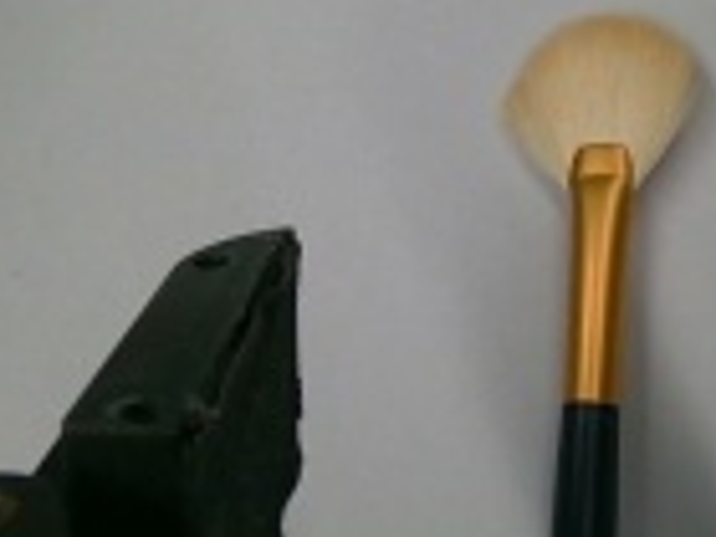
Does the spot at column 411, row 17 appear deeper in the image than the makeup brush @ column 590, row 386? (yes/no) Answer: Yes
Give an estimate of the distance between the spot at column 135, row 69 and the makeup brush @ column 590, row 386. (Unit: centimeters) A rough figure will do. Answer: Around 9 cm
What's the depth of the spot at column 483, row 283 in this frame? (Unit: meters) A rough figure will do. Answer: Around 0.15 m
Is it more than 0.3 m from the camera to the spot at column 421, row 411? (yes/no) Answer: No
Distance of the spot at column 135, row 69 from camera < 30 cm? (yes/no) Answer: Yes
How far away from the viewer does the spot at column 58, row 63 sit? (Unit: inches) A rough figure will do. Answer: Around 7 in
